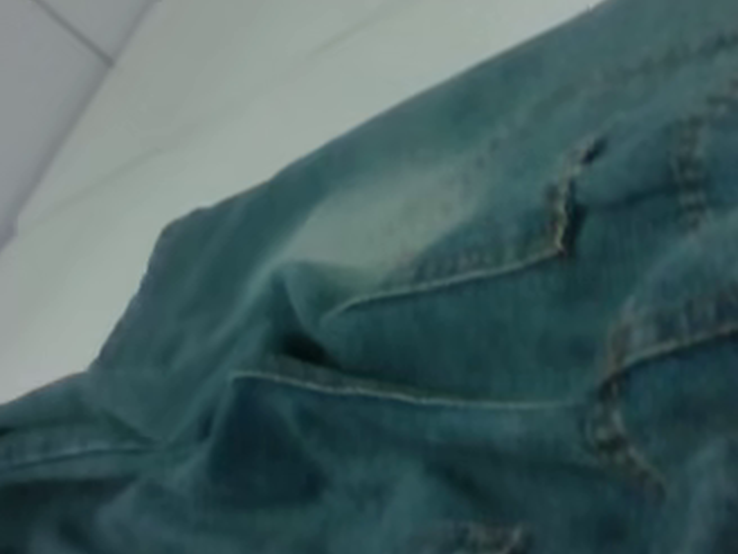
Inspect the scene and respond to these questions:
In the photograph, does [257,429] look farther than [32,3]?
No

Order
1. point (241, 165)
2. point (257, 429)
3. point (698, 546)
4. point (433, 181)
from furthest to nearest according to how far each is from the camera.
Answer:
point (241, 165), point (433, 181), point (257, 429), point (698, 546)

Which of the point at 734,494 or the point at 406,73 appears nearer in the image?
the point at 734,494

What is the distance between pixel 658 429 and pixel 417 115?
275 millimetres

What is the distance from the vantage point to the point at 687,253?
11.57 inches

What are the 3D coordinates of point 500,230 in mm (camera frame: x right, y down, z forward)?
(35, -12, 359)

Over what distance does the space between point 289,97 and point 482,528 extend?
43.3 cm

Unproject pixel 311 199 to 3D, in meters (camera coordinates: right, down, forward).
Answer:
(-0.024, -0.033, 0.579)

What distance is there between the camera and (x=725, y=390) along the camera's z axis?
273 mm

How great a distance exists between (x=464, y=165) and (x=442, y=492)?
6.65 inches

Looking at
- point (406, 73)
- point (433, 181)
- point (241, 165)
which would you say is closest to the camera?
point (433, 181)

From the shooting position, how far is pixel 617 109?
41.2 centimetres

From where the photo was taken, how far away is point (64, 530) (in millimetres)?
547

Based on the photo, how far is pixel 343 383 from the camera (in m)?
0.388

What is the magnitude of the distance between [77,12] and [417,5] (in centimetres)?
54.8

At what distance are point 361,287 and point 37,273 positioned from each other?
1.702ft

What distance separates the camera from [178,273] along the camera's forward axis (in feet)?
2.111

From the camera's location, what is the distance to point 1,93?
1069mm

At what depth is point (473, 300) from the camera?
0.360 m

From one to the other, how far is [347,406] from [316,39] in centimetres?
40.2

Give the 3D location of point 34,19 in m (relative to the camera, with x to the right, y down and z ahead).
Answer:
(-0.272, -0.210, 1.098)

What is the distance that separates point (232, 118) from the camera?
77.2 cm

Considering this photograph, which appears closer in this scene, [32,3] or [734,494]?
[734,494]
